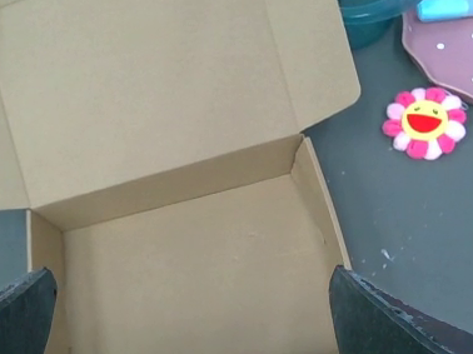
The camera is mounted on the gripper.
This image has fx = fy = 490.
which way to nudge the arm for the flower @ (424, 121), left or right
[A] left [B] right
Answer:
B
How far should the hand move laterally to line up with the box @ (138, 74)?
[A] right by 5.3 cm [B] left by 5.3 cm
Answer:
B
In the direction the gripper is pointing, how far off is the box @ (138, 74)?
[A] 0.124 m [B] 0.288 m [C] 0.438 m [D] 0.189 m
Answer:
B
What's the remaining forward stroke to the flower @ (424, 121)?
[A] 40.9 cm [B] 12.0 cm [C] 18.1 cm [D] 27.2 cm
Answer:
D
